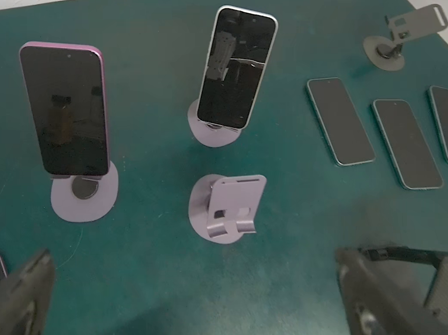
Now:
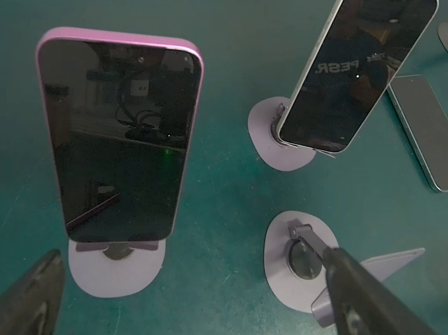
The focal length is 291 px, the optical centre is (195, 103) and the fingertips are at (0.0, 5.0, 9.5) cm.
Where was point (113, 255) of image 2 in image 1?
[80, 195]
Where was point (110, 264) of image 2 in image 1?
[77, 201]
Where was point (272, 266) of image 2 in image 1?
[194, 210]
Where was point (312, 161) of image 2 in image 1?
[235, 140]
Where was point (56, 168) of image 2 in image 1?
[38, 139]
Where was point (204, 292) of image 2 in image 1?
[142, 224]
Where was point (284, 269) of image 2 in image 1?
[203, 213]
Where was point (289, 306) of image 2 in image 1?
[204, 237]
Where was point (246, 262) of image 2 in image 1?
[175, 206]
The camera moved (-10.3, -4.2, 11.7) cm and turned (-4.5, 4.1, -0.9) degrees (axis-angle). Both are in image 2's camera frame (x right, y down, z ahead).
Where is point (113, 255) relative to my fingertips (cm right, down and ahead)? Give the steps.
In image 1: (80, 195)
Lens distortion: small
With the camera's turn undone = (80, 195) rotated by (4.5, -4.1, 0.9) degrees = (57, 171)
Parallax in y = 171 - 255 = -84 px
Pixels from centre = 171 - 103 = 68 px
Depth = (focal length · move down - pixels from centre · move ahead) / parallax = (291 · (-4.2) - 68 · 11.7) / (-84) = (-1222.2 - 795.6) / (-84) = -2017.8 / (-84) = 24.0 cm
Right of the camera ≈ -6.7 cm
Down from the camera ≈ 11.8 cm
Offset = (right, down, depth) - fingertips = (-6.7, 11.8, 24.0) - (0.0, 5.0, 9.5) = (-6.7, 6.8, 14.5) cm
Is that point where the fingertips would close? no
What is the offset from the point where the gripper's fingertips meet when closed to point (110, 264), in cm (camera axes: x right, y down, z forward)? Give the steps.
In image 1: (77, 201)
Lens distortion: small
With the camera's turn undone = (77, 201) rotated by (4.5, -4.1, 0.9) degrees = (54, 177)
Parallax in y = 177 - 264 = -87 px
Pixels from centre = 177 - 103 = 74 px
Depth = (focal length · move down - pixels from centre · move ahead) / parallax = (291 · (-4.2) - 74 · 11.7) / (-87) = (-1222.2 - 865.8) / (-87) = -2088 / (-87) = 24.0 cm
Right of the camera ≈ -7.0 cm
Down from the camera ≈ 12.5 cm
Offset = (right, down, depth) - fingertips = (-7.0, 12.5, 24.0) - (0.0, 5.0, 9.5) = (-7.0, 7.5, 14.5) cm
Is that point where the fingertips would close? no
